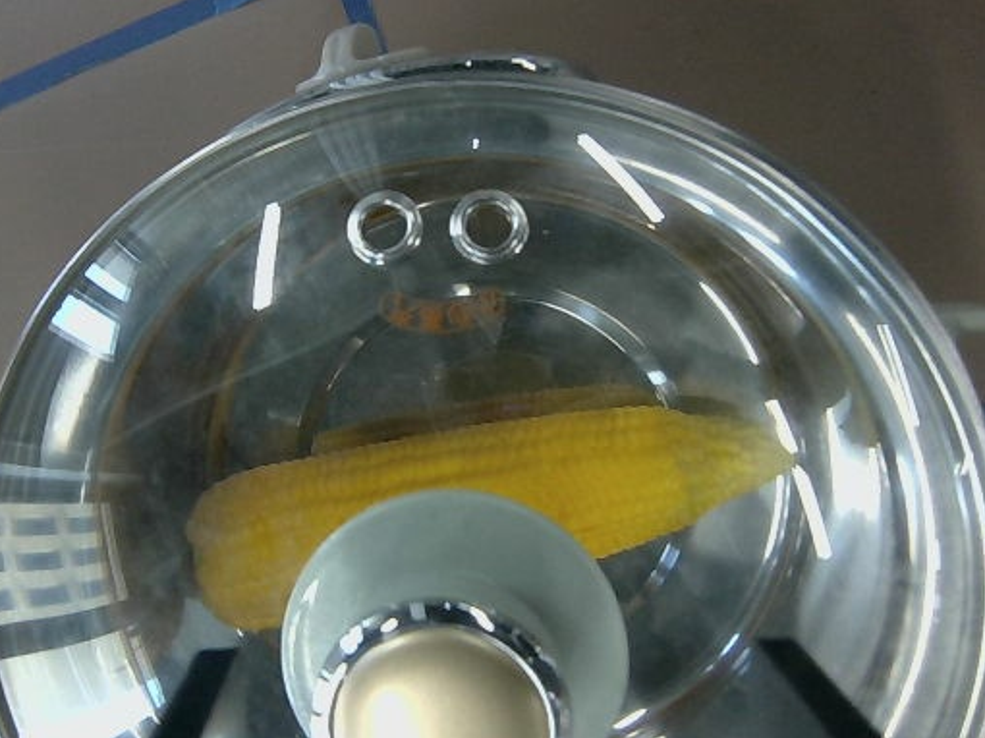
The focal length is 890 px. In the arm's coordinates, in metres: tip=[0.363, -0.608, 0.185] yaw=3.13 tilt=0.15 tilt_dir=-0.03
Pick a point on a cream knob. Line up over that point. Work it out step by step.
Cream knob: pixel (429, 725)
Where the gripper would land: (491, 667)
Error right in the picture ~ -0.009 m
Error up in the picture ~ -0.004 m
Picture right, in the arm's axes = (cos(yaw), sin(yaw)) = (cos(3.13), sin(3.13)) = (-1.000, 0.012)
Picture up, in the arm's axes = (-sin(yaw), cos(yaw)) = (-0.012, -1.000)
Move = error right * picture right + error up * picture up = -0.009 * (-1.000, 0.012) + (-0.004) * (-0.012, -1.000) = (0.009, 0.004) m
New position = tip + move = (0.363, -0.608) + (0.009, 0.004) = (0.372, -0.604) m
Distance to move = sqrt(0.009**2 + 0.004**2) = 0.010 m
Lined up before moving (within 0.02 m)? 0.010 < 0.02, so yes
